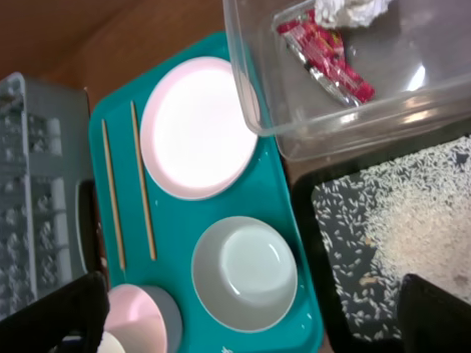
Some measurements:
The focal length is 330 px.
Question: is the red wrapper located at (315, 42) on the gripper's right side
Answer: yes

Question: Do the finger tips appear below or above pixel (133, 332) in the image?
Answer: above

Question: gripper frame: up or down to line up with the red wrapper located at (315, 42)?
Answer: up

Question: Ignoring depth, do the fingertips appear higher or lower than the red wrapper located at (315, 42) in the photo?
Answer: lower

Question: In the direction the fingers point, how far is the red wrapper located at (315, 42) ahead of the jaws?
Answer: 29.5 cm

